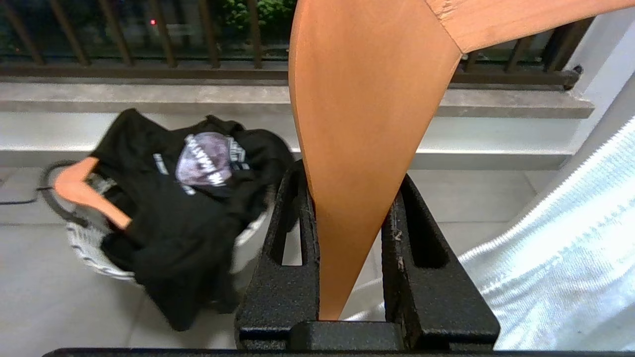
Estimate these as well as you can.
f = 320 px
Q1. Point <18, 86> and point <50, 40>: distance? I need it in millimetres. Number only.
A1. 171

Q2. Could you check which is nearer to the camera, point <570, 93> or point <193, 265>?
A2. point <193, 265>

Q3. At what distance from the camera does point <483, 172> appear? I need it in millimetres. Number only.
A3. 1113

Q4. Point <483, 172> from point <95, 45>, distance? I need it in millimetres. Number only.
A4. 1279

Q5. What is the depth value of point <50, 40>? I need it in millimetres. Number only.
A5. 900

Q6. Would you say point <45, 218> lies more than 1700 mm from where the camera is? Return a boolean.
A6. false

